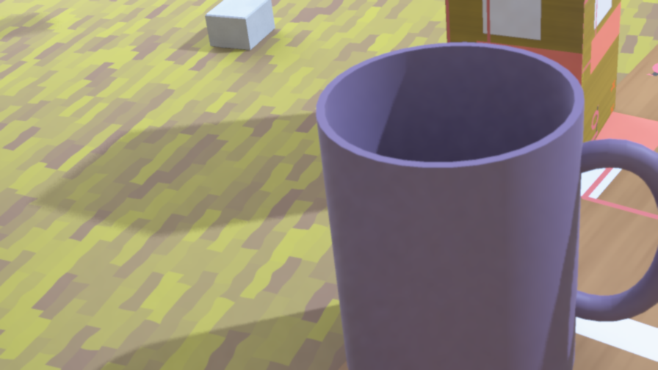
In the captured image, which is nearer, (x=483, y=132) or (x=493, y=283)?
(x=493, y=283)

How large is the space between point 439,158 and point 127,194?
198 mm

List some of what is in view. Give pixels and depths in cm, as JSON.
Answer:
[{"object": "block", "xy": [239, 23], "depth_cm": 65.7}]

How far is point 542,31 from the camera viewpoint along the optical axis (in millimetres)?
469

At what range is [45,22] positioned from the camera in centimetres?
74.9

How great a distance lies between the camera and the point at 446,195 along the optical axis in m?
0.30

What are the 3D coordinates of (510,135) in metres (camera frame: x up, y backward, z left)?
(0.019, -0.381, -0.069)

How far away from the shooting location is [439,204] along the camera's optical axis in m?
0.31

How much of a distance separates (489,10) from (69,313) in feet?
0.79

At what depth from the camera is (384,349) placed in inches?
13.80

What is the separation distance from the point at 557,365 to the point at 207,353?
14.3cm

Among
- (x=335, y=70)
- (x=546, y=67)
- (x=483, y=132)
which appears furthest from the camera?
(x=335, y=70)

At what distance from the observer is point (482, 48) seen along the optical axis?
36.8cm

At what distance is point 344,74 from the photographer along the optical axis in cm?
36.0

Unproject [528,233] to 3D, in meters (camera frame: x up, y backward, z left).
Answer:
(-0.015, -0.317, -0.064)

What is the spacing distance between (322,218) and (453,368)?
160 millimetres

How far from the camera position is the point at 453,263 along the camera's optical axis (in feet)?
1.04

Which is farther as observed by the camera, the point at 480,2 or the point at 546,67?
the point at 480,2
